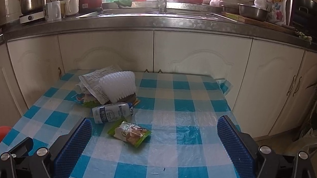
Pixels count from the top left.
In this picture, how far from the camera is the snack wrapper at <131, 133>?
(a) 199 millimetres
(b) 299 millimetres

(b)

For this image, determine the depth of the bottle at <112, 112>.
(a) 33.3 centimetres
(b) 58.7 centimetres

(a)

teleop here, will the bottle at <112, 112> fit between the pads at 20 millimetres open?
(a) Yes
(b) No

(b)

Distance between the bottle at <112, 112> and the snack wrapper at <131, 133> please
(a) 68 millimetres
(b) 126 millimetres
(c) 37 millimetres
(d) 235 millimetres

(a)

